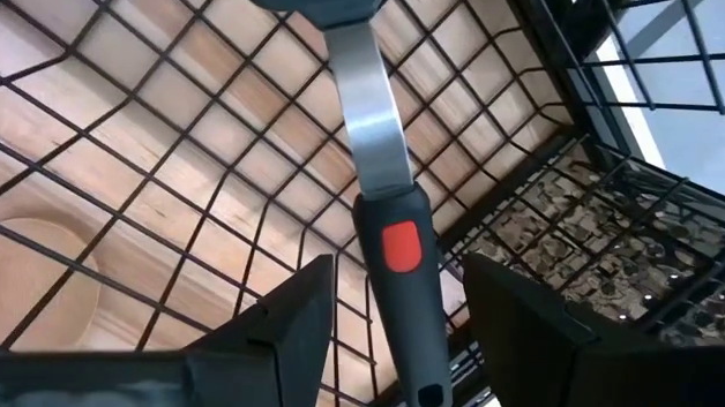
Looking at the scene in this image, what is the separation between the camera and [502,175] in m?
0.248

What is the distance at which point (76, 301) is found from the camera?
21.2 centimetres

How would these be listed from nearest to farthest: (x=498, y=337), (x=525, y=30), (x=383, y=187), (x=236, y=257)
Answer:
(x=498, y=337)
(x=383, y=187)
(x=525, y=30)
(x=236, y=257)

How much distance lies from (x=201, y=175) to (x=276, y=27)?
0.289 ft

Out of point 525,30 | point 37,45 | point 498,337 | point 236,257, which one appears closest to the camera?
point 498,337

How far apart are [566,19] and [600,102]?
0.189ft

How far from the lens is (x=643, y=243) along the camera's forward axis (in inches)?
6.66

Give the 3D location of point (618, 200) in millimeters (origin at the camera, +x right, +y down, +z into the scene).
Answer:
(135, -2, 192)

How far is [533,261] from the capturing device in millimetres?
200

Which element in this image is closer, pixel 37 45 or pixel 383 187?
pixel 383 187

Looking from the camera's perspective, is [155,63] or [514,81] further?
[514,81]

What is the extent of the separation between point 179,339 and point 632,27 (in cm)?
32.3

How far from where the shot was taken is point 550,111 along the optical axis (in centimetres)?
23.4

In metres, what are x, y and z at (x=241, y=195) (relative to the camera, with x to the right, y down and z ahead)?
(-0.069, -0.005, 0.216)

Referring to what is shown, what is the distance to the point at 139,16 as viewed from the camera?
6.60 inches

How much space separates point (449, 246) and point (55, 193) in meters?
0.228

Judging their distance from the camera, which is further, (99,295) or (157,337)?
(157,337)

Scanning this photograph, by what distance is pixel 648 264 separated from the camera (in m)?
0.164

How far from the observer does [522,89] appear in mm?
224

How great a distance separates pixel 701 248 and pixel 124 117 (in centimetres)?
26.9

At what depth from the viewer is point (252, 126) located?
20.0 cm

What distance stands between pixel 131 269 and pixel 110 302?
24 mm

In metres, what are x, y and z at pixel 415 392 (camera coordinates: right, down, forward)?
(0.023, 0.081, 0.159)
